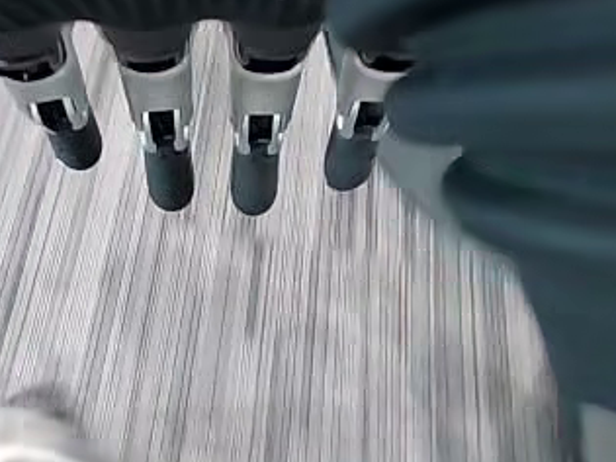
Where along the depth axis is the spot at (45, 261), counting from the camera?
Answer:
62.6 cm
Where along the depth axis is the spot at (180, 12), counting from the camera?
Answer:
8.3 cm
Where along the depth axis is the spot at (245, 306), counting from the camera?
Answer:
65.4 cm
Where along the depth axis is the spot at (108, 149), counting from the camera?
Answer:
69.4 cm
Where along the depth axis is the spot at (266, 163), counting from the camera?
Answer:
17.3 cm
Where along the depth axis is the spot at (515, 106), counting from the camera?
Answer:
6.8 cm
